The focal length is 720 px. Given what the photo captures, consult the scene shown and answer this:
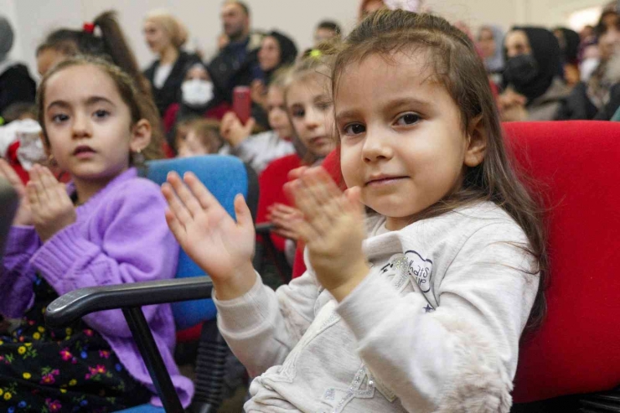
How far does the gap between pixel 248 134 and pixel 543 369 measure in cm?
302

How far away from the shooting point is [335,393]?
1039mm

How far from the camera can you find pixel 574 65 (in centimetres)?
582

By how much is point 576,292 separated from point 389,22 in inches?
20.3

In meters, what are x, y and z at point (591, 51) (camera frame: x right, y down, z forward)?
(1.83, -1.01, 4.71)

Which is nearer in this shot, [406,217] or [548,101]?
[406,217]

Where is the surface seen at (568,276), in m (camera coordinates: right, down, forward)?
(0.39, 0.10, 1.09)

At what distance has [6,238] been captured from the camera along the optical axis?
1.90 feet

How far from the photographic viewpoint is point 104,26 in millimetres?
2518

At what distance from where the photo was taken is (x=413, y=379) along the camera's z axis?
0.86 m

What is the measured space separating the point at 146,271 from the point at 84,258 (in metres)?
0.13

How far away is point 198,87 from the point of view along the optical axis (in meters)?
4.49

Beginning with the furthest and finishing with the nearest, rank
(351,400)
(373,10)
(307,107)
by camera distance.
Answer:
(307,107) > (373,10) > (351,400)

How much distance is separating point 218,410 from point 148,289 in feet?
1.58

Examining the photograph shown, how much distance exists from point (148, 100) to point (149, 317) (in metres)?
0.76

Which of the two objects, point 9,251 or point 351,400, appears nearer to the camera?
point 351,400

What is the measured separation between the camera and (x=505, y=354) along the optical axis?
90 cm

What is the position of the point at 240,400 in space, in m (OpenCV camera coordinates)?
(-0.24, 0.69, 2.56)

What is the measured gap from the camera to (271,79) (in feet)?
15.4

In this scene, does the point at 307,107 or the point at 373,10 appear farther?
the point at 307,107

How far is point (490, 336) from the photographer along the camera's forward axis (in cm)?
90

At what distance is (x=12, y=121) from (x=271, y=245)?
1467 mm

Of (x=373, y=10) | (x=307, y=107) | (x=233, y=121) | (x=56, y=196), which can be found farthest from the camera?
(x=233, y=121)
